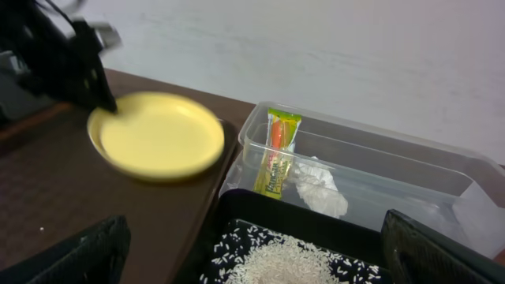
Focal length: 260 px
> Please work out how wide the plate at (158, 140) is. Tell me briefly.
Width-wise, the plate at (158, 140) comes in at 19 cm.
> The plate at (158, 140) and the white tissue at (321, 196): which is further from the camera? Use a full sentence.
Depth comparison of the plate at (158, 140) and the white tissue at (321, 196): the farther is the plate.
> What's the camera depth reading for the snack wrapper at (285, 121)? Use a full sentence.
From the viewpoint of this photo, the snack wrapper at (285, 121) is 35 cm away.
